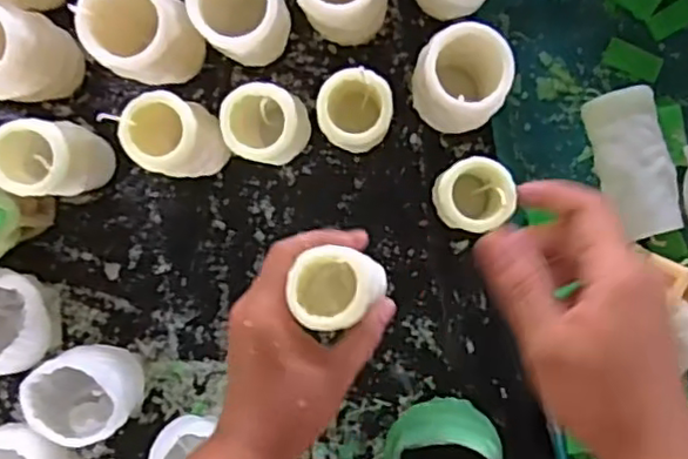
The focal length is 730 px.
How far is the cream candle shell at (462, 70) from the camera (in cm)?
54.0
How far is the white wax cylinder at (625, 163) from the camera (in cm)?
57.5
